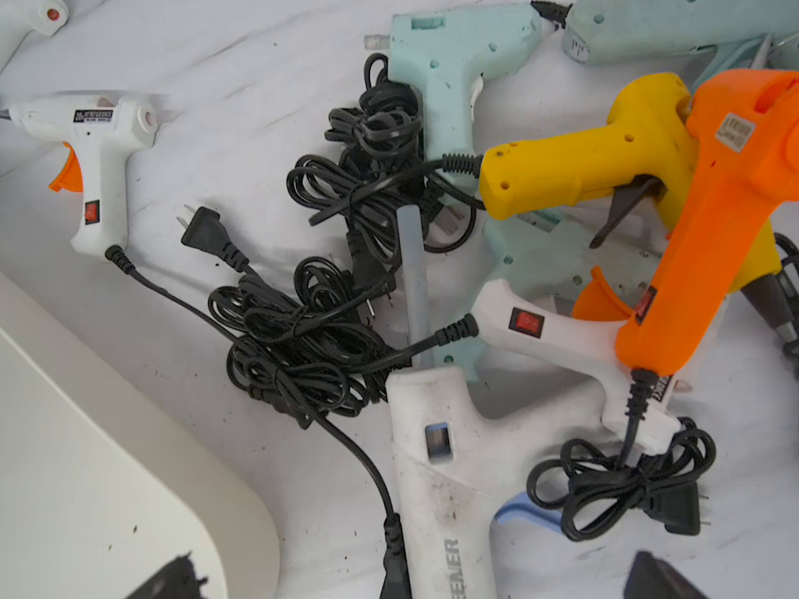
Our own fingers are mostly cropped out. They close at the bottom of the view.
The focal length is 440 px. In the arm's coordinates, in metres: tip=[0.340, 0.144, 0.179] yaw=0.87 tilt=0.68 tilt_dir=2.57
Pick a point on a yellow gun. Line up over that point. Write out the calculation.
Yellow gun: pixel (574, 170)
Where the gripper would land: (448, 503)
Error right in the picture: about 0.064 m
Error up in the picture: about 0.146 m
Picture right, in the arm's axes = (cos(yaw), sin(yaw)) = (cos(0.87), sin(0.87)) = (0.645, 0.764)
Picture up, in the arm's axes = (-sin(yaw), cos(yaw)) = (-0.764, 0.645)
Move = error right * picture right + error up * picture up = 0.064 * (0.645, 0.764) + 0.146 * (-0.764, 0.645) = (-0.070, 0.143) m
Goal = tip + move = (0.340, 0.144) + (-0.070, 0.143) = (0.270, 0.287) m
Distance to move = sqrt((-0.070)^2 + 0.143^2) = 0.159 m
Lined up before moving (within 0.02 m)? 0.159 >= 0.02, so no
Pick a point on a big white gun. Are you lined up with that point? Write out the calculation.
Big white gun: pixel (445, 531)
Where the gripper would land: (448, 503)
Error right in the picture: about -0.002 m
Error up in the picture: about -0.012 m
Picture right, in the arm's axes = (cos(yaw), sin(yaw)) = (cos(0.87), sin(0.87)) = (0.645, 0.764)
Picture up, in the arm's axes = (-sin(yaw), cos(yaw)) = (-0.764, 0.645)
Move = error right * picture right + error up * picture up = -0.002 * (0.645, 0.764) + (-0.012) * (-0.764, 0.645) = (0.008, -0.009) m
Goal = tip + move = (0.340, 0.144) + (0.008, -0.009) = (0.348, 0.135) m
Distance to move = sqrt(0.008^2 + (-0.009)^2) = 0.012 m
Lined up (within 0.02 m)? 0.012 < 0.02, so yes
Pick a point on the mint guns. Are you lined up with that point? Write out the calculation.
Mint guns: pixel (453, 68)
Where the gripper would land: (448, 503)
Error right in the picture: about 0.005 m
Error up in the picture: about 0.221 m
Picture right, in the arm's axes = (cos(yaw), sin(yaw)) = (cos(0.87), sin(0.87)) = (0.645, 0.764)
Picture up, in the arm's axes = (-sin(yaw), cos(yaw)) = (-0.764, 0.645)
Move = error right * picture right + error up * picture up = 0.005 * (0.645, 0.764) + 0.221 * (-0.764, 0.645) = (-0.166, 0.146) m
Goal = tip + move = (0.340, 0.144) + (-0.166, 0.146) = (0.174, 0.290) m
Distance to move = sqrt((-0.166)^2 + 0.146^2) = 0.221 m
Lined up (within 0.02 m)? 0.221 >= 0.02, so no
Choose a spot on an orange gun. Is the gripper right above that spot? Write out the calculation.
Orange gun: pixel (711, 211)
Where the gripper would land: (448, 503)
Error right in the picture: about 0.102 m
Error up in the picture: about 0.106 m
Picture right, in the arm's axes = (cos(yaw), sin(yaw)) = (cos(0.87), sin(0.87)) = (0.645, 0.764)
Picture up, in the arm's axes = (-sin(yaw), cos(yaw)) = (-0.764, 0.645)
Move = error right * picture right + error up * picture up = 0.102 * (0.645, 0.764) + 0.106 * (-0.764, 0.645) = (-0.015, 0.146) m
Goal = tip + move = (0.340, 0.144) + (-0.015, 0.146) = (0.325, 0.290) m
Distance to move = sqrt((-0.015)^2 + 0.146^2) = 0.147 m
Lined up (within 0.02 m)? 0.147 >= 0.02, so no
